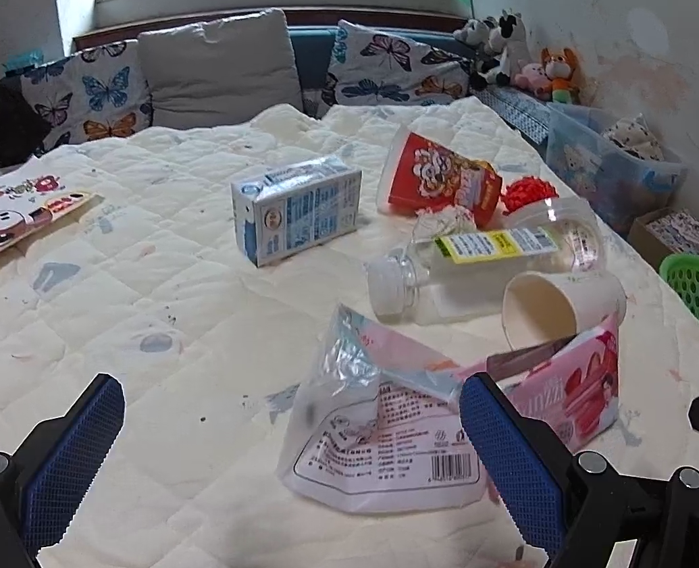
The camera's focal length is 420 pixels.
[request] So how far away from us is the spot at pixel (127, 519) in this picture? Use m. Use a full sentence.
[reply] The estimated depth of the spot at pixel (127, 519) from the camera is 0.173 metres.
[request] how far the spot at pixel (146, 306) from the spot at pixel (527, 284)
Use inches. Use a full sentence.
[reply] The spot at pixel (146, 306) and the spot at pixel (527, 284) sit about 11.3 inches from each other.
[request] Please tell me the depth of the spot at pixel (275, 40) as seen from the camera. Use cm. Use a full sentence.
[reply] The spot at pixel (275, 40) is at a depth of 138.5 centimetres.
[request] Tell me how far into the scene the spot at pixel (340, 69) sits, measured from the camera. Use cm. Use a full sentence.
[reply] The distance between the lens and the spot at pixel (340, 69) is 149.8 centimetres.
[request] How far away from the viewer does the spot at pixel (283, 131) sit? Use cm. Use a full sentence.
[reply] Measured from the camera, the spot at pixel (283, 131) is 57.2 centimetres away.
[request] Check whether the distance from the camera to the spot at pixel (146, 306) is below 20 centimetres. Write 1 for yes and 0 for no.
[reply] 0
